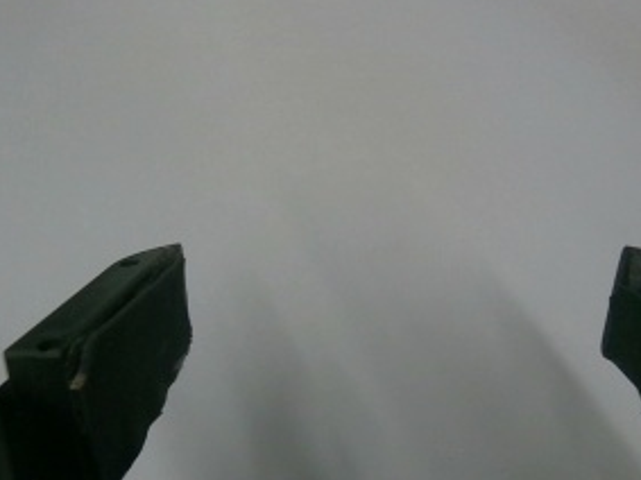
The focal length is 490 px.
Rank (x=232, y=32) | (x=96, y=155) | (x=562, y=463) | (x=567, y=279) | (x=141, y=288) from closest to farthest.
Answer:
(x=141, y=288) < (x=562, y=463) < (x=567, y=279) < (x=96, y=155) < (x=232, y=32)

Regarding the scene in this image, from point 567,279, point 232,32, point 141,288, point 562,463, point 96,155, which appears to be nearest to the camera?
point 141,288

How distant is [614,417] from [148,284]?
0.519 ft

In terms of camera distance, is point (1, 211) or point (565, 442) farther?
point (1, 211)

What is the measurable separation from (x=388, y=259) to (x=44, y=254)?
12.9 centimetres

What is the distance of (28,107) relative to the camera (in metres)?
0.229

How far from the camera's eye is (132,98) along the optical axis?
0.771 feet

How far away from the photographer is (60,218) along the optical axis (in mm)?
196

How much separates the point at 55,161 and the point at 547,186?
21.3 cm

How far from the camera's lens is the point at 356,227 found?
0.199 m

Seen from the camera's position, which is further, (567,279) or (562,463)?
(567,279)

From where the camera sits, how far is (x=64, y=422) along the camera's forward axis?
0.064m

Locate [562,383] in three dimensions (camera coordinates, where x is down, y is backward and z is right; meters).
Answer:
(0.050, -0.165, 0.084)

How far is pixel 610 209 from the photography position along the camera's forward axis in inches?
8.27

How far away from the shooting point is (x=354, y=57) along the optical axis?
0.259 meters

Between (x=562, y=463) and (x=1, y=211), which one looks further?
(x=1, y=211)

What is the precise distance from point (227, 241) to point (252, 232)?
1.0 cm

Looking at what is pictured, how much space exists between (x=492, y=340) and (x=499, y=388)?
0.057ft

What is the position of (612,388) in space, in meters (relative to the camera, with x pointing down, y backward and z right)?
(0.052, -0.165, 0.102)

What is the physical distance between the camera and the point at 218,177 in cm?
21.0

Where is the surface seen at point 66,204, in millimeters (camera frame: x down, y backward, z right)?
(-14, -200, -100)

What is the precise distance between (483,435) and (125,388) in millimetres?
123

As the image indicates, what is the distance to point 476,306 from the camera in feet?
0.594
